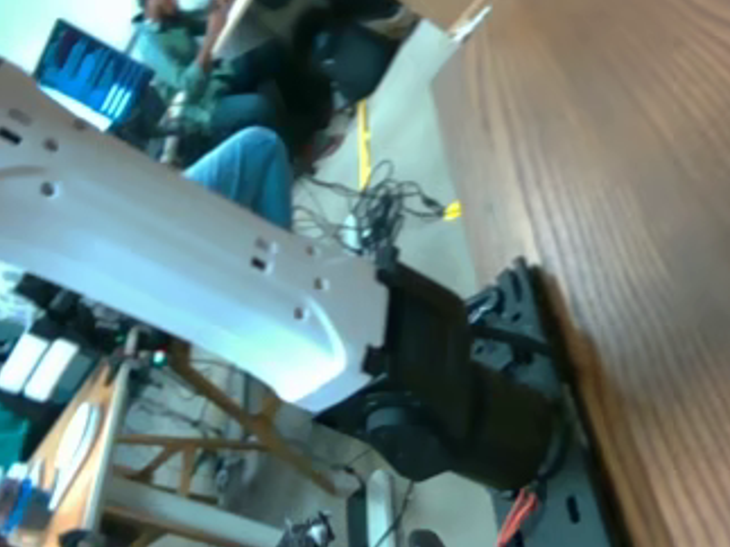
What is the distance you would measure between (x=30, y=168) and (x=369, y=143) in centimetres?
265.5

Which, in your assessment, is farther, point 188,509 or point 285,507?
point 285,507

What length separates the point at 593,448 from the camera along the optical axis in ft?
1.369

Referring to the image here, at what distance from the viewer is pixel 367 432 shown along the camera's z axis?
354mm

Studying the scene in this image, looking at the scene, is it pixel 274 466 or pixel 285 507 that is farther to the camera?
pixel 274 466

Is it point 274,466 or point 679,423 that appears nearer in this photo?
point 679,423

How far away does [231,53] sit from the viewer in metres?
3.061

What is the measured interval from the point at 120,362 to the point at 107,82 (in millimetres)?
1394

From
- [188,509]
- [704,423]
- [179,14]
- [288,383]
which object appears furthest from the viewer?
[179,14]

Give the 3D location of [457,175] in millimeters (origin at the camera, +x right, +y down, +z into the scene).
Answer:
(89, -94, 707)

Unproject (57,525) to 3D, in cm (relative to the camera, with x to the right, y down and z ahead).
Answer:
(-57.6, 47.3, 136.6)

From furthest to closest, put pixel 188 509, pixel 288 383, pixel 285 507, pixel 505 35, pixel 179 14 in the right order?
pixel 179 14 → pixel 285 507 → pixel 188 509 → pixel 505 35 → pixel 288 383

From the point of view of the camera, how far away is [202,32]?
313.3cm

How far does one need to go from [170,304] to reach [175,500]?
1312 mm

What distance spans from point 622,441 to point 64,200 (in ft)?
1.018

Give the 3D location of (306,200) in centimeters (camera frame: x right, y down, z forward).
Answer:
(-24.0, -30.0, 303.6)

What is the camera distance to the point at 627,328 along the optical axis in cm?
43.9

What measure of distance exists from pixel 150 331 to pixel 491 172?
108.5 cm

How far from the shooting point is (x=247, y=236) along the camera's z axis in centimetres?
31.5

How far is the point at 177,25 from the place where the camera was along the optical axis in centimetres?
310.6

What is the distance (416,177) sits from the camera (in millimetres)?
2389

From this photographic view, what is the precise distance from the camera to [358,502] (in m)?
1.749

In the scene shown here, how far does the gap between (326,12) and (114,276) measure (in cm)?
294.3
